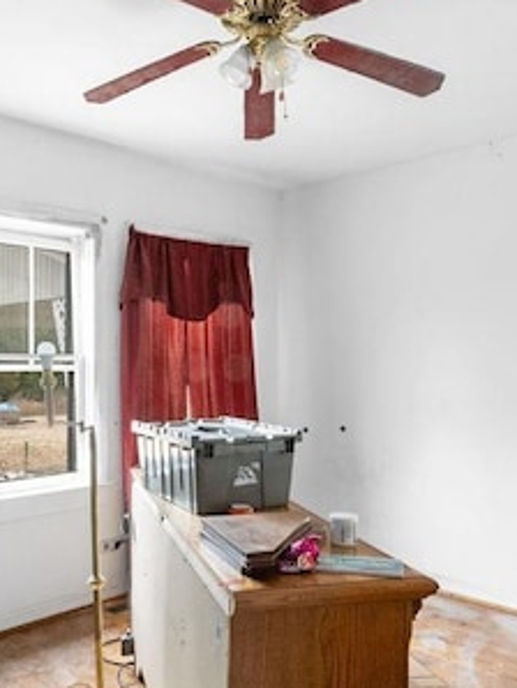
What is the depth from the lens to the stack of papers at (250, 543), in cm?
173.4
